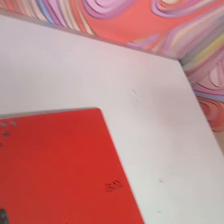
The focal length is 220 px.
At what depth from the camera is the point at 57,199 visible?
0.366 meters

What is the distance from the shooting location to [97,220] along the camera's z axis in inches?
15.25

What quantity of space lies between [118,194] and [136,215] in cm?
5.0

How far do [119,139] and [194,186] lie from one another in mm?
231

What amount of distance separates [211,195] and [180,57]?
50.2cm

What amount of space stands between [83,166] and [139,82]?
31.0 centimetres

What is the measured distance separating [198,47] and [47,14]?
57.1 cm

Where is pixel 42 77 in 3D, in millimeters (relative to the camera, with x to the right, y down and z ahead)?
(-143, -68, 459)

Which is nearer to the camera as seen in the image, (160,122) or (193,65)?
(160,122)

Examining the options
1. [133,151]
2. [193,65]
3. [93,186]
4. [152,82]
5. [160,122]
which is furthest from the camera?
[193,65]

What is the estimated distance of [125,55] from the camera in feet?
2.174

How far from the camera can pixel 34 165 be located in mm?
372

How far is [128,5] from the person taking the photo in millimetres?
601

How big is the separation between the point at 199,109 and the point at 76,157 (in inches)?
20.32

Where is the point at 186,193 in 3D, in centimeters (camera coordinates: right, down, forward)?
(17.9, 18.0, 53.6)

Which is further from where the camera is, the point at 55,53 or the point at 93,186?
the point at 55,53

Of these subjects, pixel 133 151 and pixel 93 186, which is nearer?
pixel 93 186

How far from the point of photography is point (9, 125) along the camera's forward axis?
14.83 inches

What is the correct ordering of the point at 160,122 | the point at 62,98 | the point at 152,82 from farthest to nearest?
1. the point at 152,82
2. the point at 160,122
3. the point at 62,98

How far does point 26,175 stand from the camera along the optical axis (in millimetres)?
356

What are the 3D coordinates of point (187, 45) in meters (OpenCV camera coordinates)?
(0.290, -0.240, 0.826)

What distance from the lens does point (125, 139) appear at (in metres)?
0.508

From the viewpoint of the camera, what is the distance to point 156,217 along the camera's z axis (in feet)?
1.504
